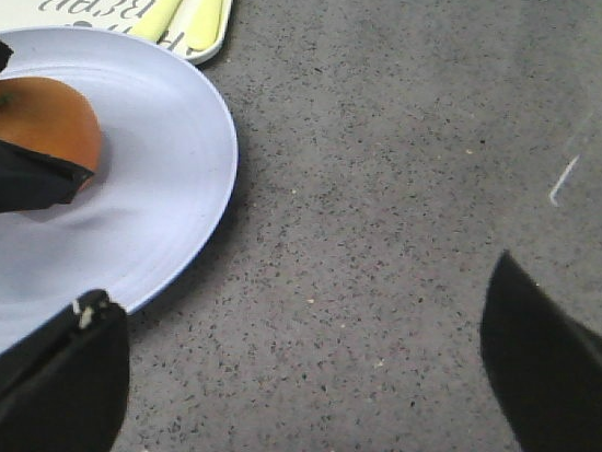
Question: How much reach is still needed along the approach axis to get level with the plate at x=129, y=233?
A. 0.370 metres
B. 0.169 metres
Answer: B.

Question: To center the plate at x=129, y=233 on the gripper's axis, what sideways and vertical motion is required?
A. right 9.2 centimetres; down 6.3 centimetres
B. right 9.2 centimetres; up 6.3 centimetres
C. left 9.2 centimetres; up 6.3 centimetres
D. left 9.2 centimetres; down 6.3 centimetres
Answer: D.

